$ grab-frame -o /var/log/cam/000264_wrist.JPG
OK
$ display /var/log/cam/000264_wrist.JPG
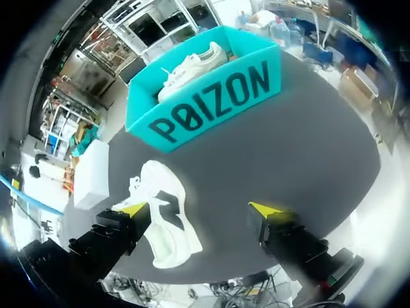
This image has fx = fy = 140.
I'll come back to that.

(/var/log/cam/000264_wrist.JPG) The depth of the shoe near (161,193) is 11.9 in.
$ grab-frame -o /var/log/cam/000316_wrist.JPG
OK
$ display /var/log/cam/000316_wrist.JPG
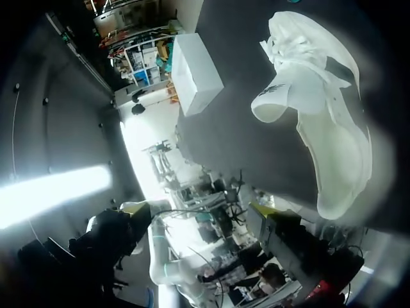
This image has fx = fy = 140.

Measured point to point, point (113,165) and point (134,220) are 190.7 in apart.
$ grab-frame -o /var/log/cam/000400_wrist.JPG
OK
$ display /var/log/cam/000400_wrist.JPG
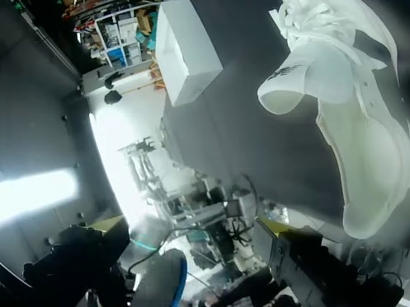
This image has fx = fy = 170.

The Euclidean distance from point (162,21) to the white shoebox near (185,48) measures 6.9 in.
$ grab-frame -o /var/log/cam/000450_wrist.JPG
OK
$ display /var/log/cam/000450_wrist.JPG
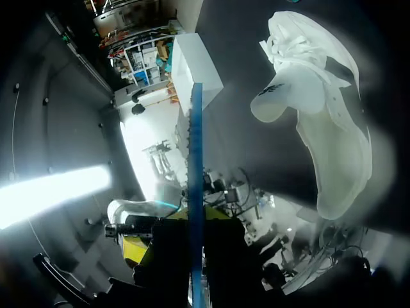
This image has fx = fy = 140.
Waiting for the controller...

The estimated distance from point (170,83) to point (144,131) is 78.3 in.
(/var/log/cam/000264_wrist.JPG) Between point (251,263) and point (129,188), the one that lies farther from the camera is point (129,188).
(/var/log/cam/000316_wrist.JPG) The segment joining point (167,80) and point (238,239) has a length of 221.2 in.
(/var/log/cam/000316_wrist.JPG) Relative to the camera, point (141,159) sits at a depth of 165.9 in.
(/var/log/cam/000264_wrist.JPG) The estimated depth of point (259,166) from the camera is 11.2 in.
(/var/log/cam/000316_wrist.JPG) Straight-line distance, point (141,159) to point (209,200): 118.0 in.
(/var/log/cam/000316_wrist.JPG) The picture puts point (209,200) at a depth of 86.7 in.
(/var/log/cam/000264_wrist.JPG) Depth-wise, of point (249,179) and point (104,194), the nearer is point (249,179).
